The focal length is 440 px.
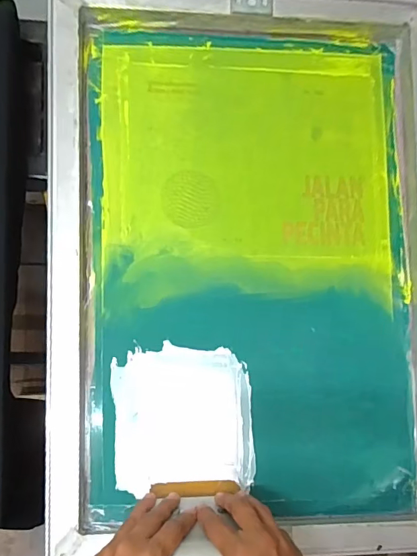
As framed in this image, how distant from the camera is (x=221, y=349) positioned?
1.686ft

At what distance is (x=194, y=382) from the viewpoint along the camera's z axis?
0.502 metres

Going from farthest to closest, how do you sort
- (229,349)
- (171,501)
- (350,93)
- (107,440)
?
(350,93), (229,349), (107,440), (171,501)

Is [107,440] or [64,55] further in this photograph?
[64,55]

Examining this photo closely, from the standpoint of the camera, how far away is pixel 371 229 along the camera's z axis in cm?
58.6

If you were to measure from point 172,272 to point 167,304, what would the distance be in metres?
0.039

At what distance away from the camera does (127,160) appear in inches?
22.58

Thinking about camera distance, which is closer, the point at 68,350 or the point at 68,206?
the point at 68,350

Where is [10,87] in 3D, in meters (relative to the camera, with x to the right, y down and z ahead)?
(-0.239, -0.215, 0.587)

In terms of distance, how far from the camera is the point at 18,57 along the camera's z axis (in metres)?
0.630

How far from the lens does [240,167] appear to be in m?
0.588

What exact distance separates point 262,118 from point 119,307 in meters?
0.294

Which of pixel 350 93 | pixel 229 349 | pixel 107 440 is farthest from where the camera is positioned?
pixel 350 93

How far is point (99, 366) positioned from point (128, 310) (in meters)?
0.073

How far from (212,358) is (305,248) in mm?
177

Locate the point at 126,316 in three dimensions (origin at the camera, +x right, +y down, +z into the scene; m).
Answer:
(-0.096, 0.049, 0.510)

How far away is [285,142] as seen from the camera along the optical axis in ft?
1.981

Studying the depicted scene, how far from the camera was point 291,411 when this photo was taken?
20.03 inches

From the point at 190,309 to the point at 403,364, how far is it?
0.268 metres

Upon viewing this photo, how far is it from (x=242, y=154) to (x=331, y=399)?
1.046ft

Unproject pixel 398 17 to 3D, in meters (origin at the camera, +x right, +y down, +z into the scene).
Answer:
(0.231, -0.304, 0.651)

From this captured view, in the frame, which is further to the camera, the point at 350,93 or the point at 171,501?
the point at 350,93

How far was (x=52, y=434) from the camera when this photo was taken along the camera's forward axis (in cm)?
43.7
